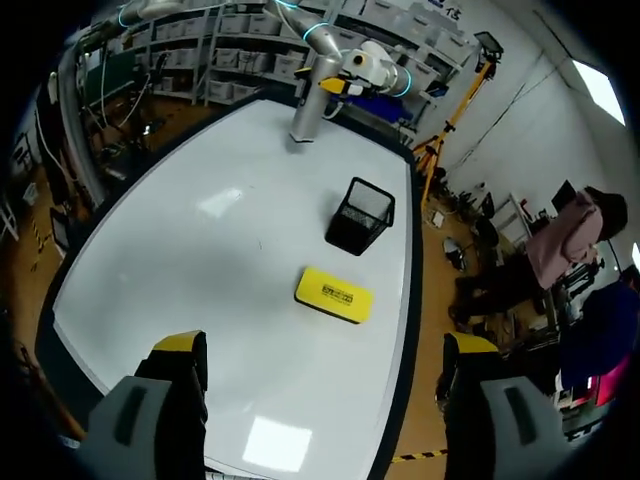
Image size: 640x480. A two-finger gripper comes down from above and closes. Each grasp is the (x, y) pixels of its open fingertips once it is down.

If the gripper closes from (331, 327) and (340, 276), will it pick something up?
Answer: Yes

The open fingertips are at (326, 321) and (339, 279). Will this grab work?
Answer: Yes

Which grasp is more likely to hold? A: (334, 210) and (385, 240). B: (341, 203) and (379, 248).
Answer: A

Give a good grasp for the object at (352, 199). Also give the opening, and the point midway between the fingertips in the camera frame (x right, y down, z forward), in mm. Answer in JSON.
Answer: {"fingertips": [[334, 210], [386, 237]], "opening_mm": 90, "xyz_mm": [54, -31, 313]}

